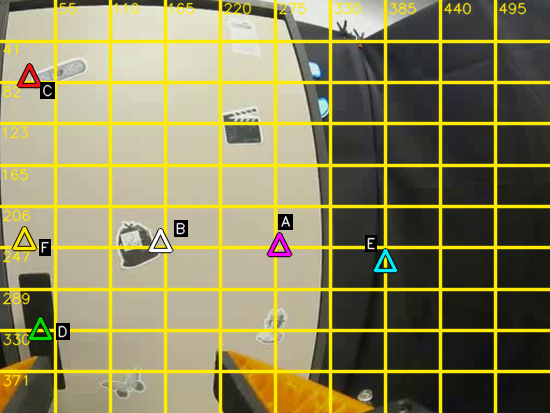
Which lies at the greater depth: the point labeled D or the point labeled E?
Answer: The more distant is the point labeled E.
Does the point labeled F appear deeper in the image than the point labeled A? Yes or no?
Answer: no
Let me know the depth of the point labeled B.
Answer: 34 cm or so.
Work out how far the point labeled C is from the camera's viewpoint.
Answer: 29 cm from the camera.
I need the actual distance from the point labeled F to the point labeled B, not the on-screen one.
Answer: Best guess: 14 cm.
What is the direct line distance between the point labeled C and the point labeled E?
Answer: I get 111 cm.
